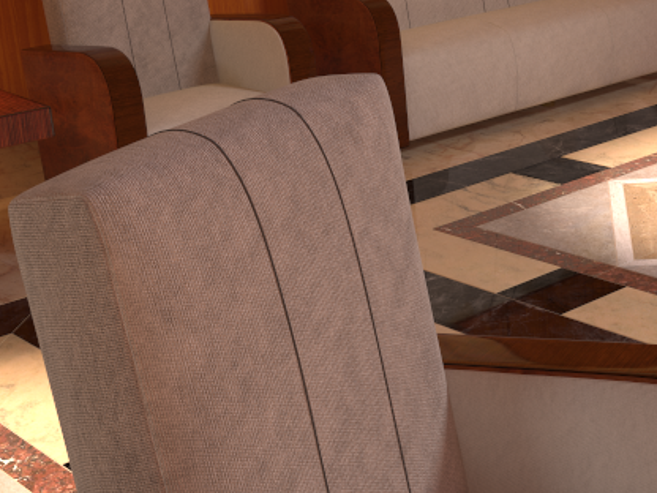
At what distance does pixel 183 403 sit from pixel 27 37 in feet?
12.3

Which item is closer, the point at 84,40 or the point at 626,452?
the point at 626,452

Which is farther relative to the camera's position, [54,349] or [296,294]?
[296,294]

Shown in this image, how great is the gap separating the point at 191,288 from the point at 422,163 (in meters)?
3.57

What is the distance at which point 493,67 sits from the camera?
5145 millimetres

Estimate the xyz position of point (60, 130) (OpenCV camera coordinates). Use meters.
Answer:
(-0.82, -0.36, 4.45)

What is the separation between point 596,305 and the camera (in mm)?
3492

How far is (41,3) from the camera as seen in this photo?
16.2ft

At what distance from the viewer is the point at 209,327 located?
1.42 metres

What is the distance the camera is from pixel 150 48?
4.63 metres

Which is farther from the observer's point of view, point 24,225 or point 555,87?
point 555,87

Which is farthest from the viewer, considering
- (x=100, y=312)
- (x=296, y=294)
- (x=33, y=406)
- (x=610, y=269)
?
(x=610, y=269)

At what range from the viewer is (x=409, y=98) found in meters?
4.97

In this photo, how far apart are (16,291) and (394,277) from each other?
8.49ft

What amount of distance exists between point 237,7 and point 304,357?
13.1 ft

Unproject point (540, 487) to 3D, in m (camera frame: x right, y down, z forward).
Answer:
(0.27, 0.30, 1.78)

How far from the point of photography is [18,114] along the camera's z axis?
379 cm

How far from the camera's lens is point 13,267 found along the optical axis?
14.1ft

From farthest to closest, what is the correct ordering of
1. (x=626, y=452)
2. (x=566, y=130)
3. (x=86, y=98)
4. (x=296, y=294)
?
(x=566, y=130) > (x=86, y=98) > (x=626, y=452) > (x=296, y=294)

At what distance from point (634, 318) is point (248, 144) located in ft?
6.80

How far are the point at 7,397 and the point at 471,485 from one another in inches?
70.5

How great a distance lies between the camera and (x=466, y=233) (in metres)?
4.15

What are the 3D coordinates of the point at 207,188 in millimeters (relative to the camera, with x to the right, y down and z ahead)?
(-121, -59, 1438)
